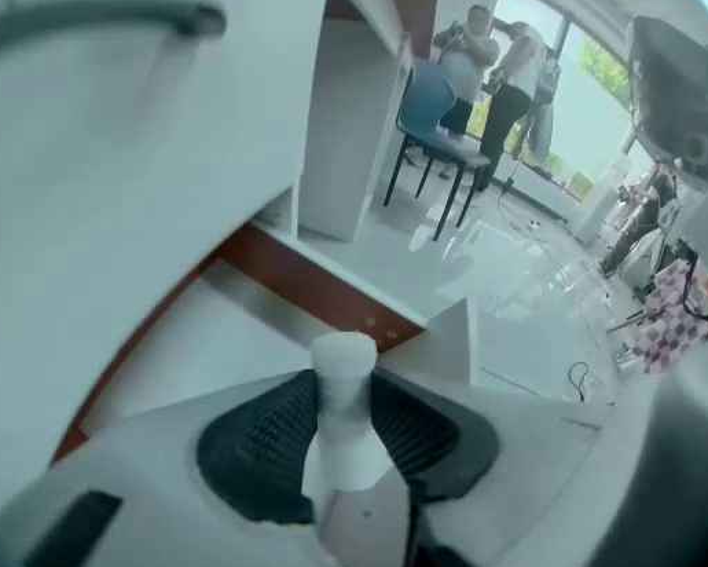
<question>What's the camera's distance to point 425,113? Roughly is fine.</question>
<answer>Roughly 849 mm.</answer>
<question>Which of the two, point 421,110 or point 496,281, is further from the camera?</question>
<answer>Point 496,281 is farther.</answer>
<question>camera to point 330,116 distance pls
Roughly is fine.</question>
<answer>511 mm, roughly.</answer>
<question>Distance, point 421,185 to point 421,110? Roughly is fine.</question>
<answer>487 mm</answer>
